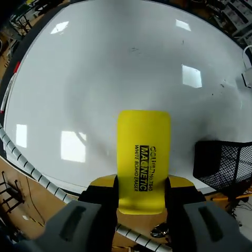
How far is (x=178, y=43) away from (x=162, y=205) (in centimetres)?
29.7

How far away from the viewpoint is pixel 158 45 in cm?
18.0

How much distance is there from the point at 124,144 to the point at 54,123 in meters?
0.15

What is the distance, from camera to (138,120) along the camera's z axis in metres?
0.09

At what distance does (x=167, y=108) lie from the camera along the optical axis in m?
0.17

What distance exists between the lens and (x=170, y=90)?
0.571 ft

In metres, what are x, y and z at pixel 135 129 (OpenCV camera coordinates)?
(0.008, 0.003, 0.089)

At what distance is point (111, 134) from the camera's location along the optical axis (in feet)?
0.55

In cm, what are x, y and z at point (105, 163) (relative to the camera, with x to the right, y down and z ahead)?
(-3.4, 5.7, 16.5)

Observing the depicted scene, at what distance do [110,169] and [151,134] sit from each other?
4.32 inches

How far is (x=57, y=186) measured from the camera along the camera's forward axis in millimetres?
161

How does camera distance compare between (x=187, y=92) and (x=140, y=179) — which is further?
(x=187, y=92)

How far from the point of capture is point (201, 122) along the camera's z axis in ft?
0.56

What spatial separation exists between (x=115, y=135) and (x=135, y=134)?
83mm

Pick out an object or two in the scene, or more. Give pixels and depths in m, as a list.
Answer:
- eraser (143, 157): 0.087 m
- whiteboard (102, 79): 0.173 m

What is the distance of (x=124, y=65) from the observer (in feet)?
0.57
